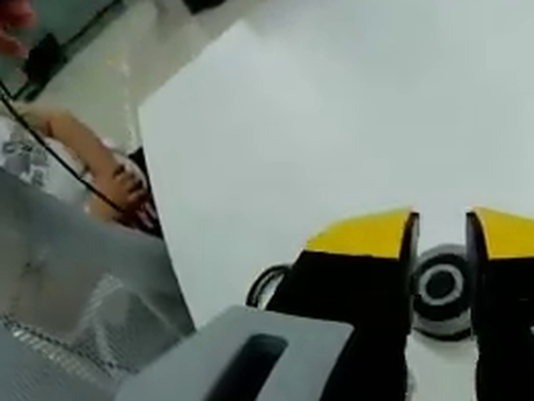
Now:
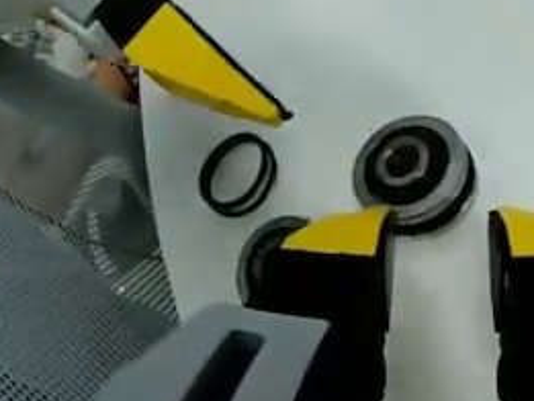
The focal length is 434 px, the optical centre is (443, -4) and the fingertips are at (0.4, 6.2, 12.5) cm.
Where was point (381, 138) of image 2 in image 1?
[417, 266]
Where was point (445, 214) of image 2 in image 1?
[469, 328]
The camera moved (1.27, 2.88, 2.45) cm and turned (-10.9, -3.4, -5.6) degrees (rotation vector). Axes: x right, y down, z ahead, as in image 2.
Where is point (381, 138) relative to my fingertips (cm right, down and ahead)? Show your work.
Same point in image 1: (417, 266)
Lens distortion: too large to triangulate
Estimated depth ≈ 15.2 cm
Right of the camera ≈ -2.3 cm
Down from the camera ≈ 5.2 cm
Offset = (right, down, depth) - fingertips = (-2.3, 5.2, 15.2) - (0.4, 6.2, 12.5) = (-2.7, -1.0, 2.7) cm
Between the fingers? no
